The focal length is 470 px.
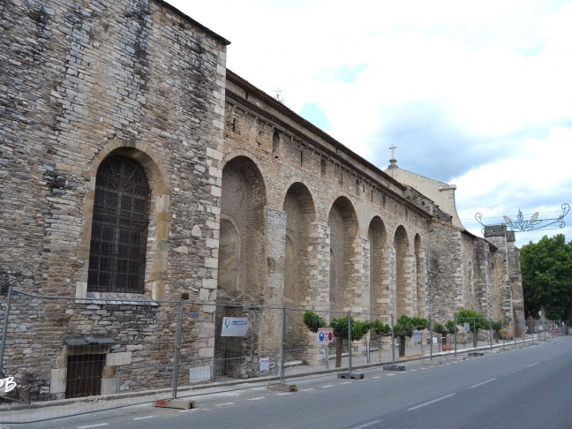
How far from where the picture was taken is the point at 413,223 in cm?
3111

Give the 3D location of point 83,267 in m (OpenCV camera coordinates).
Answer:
(-4.16, 1.08, 9.77)

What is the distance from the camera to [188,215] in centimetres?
1200

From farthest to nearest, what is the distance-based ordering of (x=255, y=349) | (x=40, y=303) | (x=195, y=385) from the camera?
(x=255, y=349), (x=195, y=385), (x=40, y=303)

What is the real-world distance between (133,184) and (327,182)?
10527mm

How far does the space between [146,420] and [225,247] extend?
8714mm

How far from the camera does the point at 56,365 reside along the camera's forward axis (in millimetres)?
9050

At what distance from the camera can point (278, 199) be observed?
16848mm

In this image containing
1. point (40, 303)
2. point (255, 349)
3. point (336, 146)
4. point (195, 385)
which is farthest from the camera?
point (336, 146)

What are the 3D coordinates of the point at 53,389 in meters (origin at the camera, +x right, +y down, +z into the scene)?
(-4.37, 3.29, 8.95)

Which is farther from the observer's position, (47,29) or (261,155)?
(261,155)

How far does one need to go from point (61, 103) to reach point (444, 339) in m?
24.2

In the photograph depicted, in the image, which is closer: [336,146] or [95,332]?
[95,332]

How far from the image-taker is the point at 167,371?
35.8 ft

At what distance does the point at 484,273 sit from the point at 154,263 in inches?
1379

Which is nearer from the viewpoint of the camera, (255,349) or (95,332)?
(95,332)

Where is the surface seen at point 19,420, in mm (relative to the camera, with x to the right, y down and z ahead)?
(-3968, 3075, 7108)

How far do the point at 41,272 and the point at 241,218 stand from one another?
7.95m

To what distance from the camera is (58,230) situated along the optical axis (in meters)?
9.43

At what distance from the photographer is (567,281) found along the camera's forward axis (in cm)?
5057

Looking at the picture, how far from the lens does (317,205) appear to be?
19.4m

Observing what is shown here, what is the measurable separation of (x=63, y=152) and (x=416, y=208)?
1007 inches

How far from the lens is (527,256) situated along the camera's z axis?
187 feet
